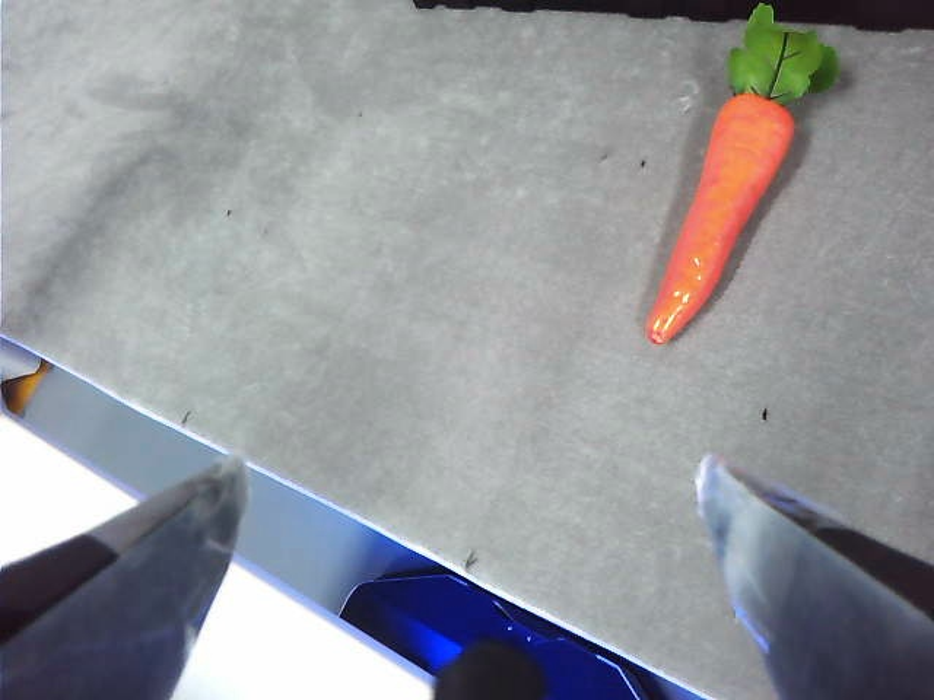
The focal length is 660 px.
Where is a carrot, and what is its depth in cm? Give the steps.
Position in the image: (782, 64)
Edges: (645, 331), (800, 32)
Apparent size = sqrt((800 - 645)^2 + (331 - 32)^2) = 337 px
Real size ≈ 17.0 cm
Distance = focal length * real size / apparent size = 660 * 17.0 / 337 = 33.3 cm
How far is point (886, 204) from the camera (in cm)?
33.7
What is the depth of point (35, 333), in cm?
51.0
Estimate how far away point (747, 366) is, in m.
0.329
